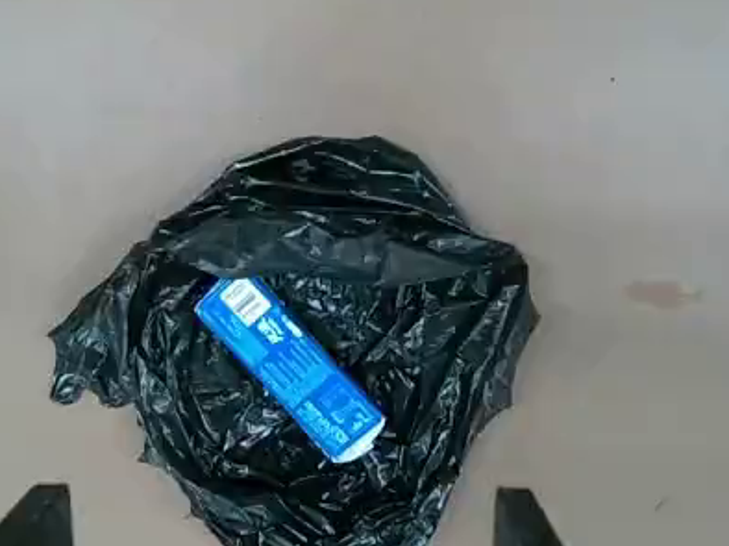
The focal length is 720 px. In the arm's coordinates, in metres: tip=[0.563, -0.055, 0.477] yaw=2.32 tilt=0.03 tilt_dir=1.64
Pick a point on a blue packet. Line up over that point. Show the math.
Blue packet: pixel (289, 369)
Going straight down, the gripper lands at: (310, 266)
Error right in the picture ≈ -0.019 m
Error up in the picture ≈ -0.095 m
Picture right, in the arm's axes = (cos(yaw), sin(yaw)) = (cos(2.32), sin(2.32)) = (-0.681, 0.732)
Picture up, in the arm's axes = (-sin(yaw), cos(yaw)) = (-0.732, -0.681)
Move = error right × picture right + error up × picture up = -0.019 × (-0.681, 0.732) + (-0.095) × (-0.732, -0.681) = (0.082, 0.051) m
Target = tip + move = (0.563, -0.055) + (0.082, 0.051) = (0.645, -0.004) m
Length of the move = √(0.082² + 0.051²) = 0.097 m
Already lined up (within 0.02 m)? 0.097 ≥ 0.02, so no
